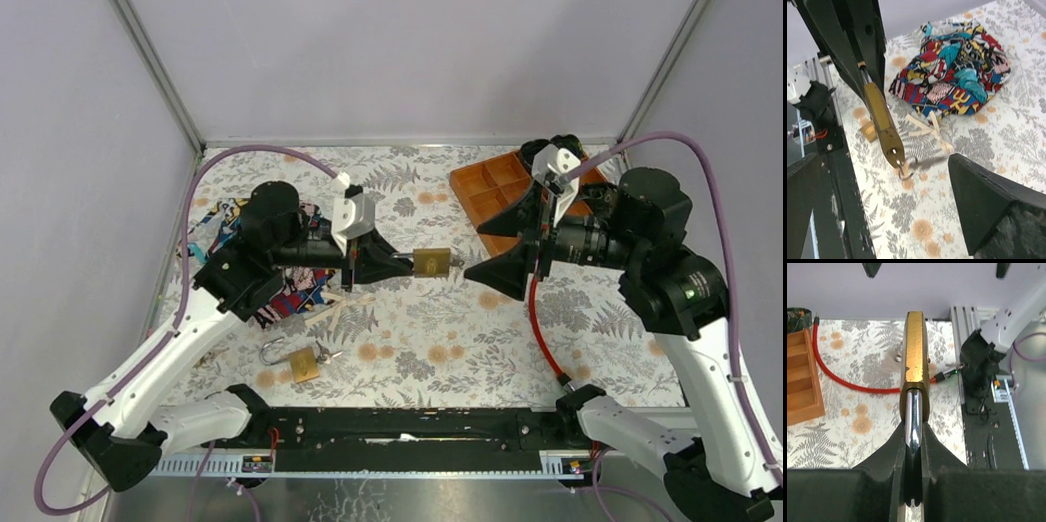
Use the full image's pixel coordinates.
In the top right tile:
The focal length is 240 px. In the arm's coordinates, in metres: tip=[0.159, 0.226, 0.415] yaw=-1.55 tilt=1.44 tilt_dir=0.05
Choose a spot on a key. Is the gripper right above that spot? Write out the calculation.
Key: at (898, 157)
Going straight down, the gripper lands at: (928, 242)
Error right in the picture ~ 0.000 m
Error up in the picture ~ 0.022 m
Picture right, in the arm's axes = (cos(yaw), sin(yaw)) = (cos(-1.55), sin(-1.55)) = (0.021, -1.000)
Picture up, in the arm's axes = (-sin(yaw), cos(yaw)) = (1.000, 0.021)
Move = error right * picture right + error up * picture up = 0.000 * (0.021, -1.000) + 0.022 * (1.000, 0.021) = (0.022, 0.000) m
New position = tip + move = (0.159, 0.226) + (0.022, 0.000) = (0.181, 0.226) m
Distance to move = sqrt(0.022**2 + 0.000**2) = 0.022 m
Lined up (within 0.02 m)? 0.022 >= 0.02, so no
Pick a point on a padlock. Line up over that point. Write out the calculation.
Padlock: at (882, 122)
Going straight down, the gripper lands at: (928, 242)
Error right in the picture ~ -0.005 m
Error up in the picture ~ 0.034 m
Picture right, in the arm's axes = (cos(yaw), sin(yaw)) = (cos(-1.55), sin(-1.55)) = (0.021, -1.000)
Picture up, in the arm's axes = (-sin(yaw), cos(yaw)) = (1.000, 0.021)
Move = error right * picture right + error up * picture up = -0.005 * (0.021, -1.000) + 0.034 * (1.000, 0.021) = (0.034, 0.006) m
New position = tip + move = (0.159, 0.226) + (0.034, 0.006) = (0.193, 0.232) m
Distance to move = sqrt(0.034**2 + 0.006**2) = 0.035 m
Lined up before the move (within 0.02 m)? 0.035 >= 0.02, so no
